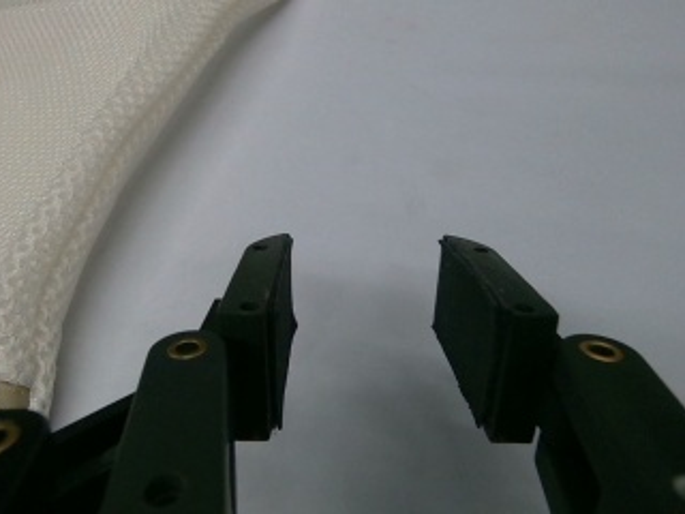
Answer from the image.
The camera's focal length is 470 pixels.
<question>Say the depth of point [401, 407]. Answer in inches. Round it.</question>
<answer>5 in</answer>
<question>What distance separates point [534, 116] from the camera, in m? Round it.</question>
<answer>0.18 m</answer>
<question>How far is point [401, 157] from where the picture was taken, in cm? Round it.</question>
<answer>17 cm</answer>
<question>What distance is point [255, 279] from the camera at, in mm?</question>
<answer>84 mm</answer>
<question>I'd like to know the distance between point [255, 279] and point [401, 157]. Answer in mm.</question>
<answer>102 mm</answer>
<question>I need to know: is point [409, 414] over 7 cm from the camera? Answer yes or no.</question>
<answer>Yes</answer>
